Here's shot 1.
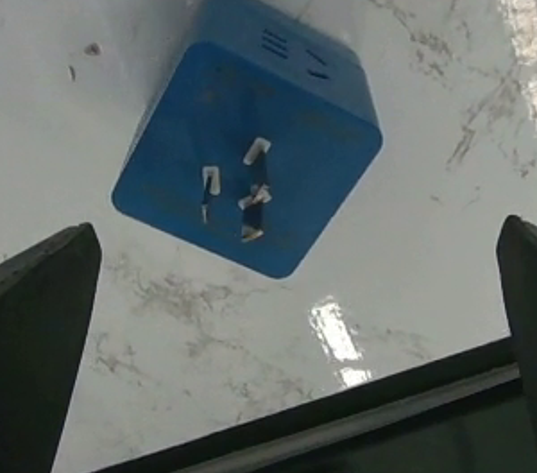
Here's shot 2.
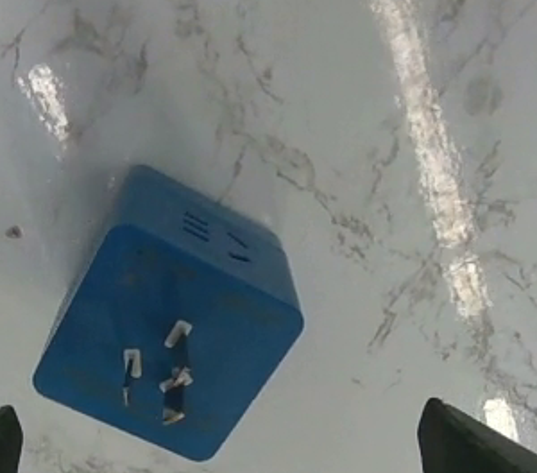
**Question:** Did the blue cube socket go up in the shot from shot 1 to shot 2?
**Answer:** no

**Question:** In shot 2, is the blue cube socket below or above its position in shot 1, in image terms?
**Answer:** below

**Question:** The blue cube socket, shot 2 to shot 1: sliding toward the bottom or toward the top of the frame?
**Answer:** toward the top

